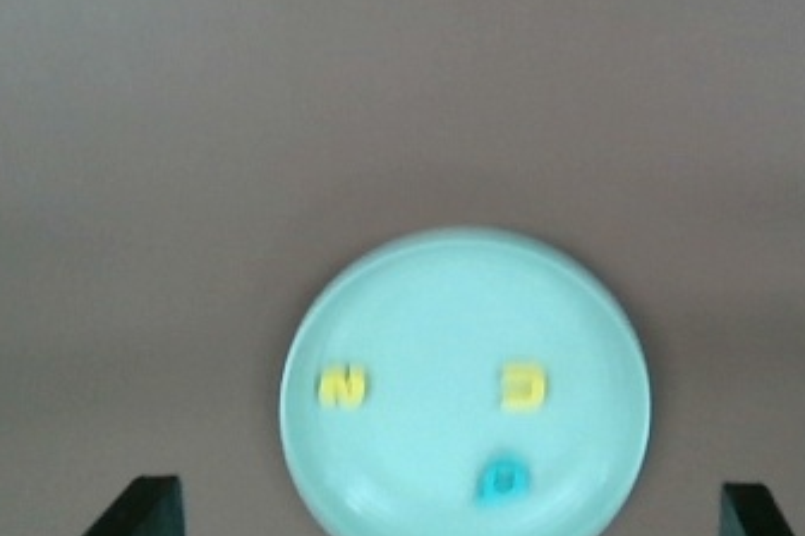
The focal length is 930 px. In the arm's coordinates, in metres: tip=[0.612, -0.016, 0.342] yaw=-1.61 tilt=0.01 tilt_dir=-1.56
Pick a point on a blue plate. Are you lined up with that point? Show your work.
Blue plate: at (463, 388)
Going straight down, the gripper lands at: (487, 204)
Gap right in the image ≈ -0.015 m
Gap up in the image ≈ -0.103 m
Image right, in the arm's axes = (cos(yaw), sin(yaw)) = (cos(-1.61), sin(-1.61)) = (-0.039, -0.999)
Image up, in the arm's axes = (-sin(yaw), cos(yaw)) = (0.999, -0.039)
Move = gap right × image right + gap up × image up = -0.015 × (-0.039, -0.999) + (-0.103) × (0.999, -0.039) = (-0.102, 0.019) m
Goal = tip + move = (0.612, -0.016) + (-0.102, 0.019) = (0.510, 0.003) m
Length of the move = √((-0.102)² + 0.019²) = 0.104 m
Lined up (within 0.02 m)? 0.104 ≥ 0.02, so no
